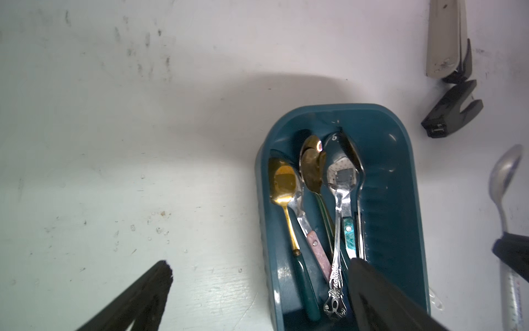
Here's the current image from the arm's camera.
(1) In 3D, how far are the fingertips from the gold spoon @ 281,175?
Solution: Estimated at 11.5 centimeters.
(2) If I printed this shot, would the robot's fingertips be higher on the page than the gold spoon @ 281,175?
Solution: No.
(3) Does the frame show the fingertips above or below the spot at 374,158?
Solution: The fingertips appear below the spot at 374,158 in the frame.
